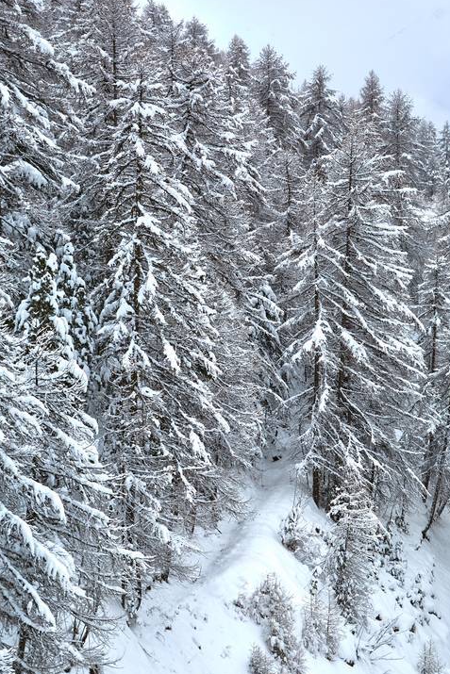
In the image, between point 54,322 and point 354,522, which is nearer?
point 54,322

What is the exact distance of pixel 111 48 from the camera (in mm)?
18131

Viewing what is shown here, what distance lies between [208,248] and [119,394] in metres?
8.80

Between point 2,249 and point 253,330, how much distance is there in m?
12.0

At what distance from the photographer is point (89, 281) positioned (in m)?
16.3

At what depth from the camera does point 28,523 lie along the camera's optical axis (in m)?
8.20

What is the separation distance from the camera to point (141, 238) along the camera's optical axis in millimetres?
14974

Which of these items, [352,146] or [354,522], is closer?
[354,522]

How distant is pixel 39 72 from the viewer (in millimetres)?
17256

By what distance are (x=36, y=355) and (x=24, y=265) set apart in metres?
7.66

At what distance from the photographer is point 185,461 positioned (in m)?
14.9

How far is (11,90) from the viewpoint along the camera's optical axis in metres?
15.6

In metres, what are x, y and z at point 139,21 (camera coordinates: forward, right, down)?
(25.88, -3.94, -14.30)

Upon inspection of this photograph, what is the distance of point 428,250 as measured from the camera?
35130 millimetres

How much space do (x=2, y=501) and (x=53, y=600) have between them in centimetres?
186

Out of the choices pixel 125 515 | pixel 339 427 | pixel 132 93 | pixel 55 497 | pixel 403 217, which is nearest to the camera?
pixel 55 497

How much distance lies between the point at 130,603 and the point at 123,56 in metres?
16.4

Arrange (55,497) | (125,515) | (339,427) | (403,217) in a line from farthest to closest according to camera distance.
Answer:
(403,217), (339,427), (125,515), (55,497)

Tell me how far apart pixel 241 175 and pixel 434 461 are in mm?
15109

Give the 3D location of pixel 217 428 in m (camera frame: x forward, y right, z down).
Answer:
(15.54, -0.22, 2.69)

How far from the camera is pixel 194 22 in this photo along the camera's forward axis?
143 feet

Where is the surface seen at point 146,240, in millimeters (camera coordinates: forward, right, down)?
(15153, -2174, -2625)

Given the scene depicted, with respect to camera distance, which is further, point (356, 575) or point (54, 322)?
point (356, 575)
